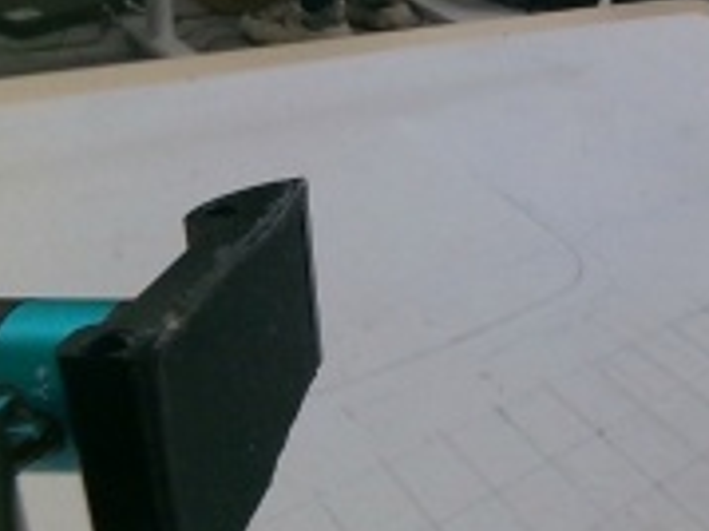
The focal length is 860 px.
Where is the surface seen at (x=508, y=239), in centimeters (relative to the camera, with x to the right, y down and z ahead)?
(6.1, -1.0, 33.5)

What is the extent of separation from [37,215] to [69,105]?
0.096 meters

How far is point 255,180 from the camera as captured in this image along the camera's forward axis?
365 mm

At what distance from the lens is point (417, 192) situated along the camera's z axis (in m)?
0.363

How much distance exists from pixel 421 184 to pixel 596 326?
0.111 meters

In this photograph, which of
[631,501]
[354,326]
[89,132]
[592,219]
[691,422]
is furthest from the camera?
[89,132]

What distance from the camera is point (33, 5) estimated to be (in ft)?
7.180

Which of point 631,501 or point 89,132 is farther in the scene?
point 89,132

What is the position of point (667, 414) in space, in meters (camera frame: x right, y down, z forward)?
(0.096, 0.046, 0.255)

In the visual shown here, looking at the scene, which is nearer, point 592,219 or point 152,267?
point 152,267

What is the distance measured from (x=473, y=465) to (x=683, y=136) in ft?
0.853

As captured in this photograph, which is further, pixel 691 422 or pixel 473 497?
pixel 691 422

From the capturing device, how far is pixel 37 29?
2135 millimetres

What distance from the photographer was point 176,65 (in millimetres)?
462

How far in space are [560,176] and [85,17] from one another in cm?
200.5

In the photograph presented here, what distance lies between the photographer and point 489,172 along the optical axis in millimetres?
382

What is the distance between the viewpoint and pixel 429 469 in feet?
0.784

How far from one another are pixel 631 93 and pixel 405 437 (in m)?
0.302

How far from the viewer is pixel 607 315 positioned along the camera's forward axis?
29.6cm

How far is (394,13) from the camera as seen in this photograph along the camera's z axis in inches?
86.20

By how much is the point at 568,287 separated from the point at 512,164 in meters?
0.095

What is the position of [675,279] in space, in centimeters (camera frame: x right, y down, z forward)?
(12.3, 0.6, 31.6)

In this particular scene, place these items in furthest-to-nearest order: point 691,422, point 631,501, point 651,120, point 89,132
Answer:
point 651,120 > point 89,132 > point 691,422 > point 631,501
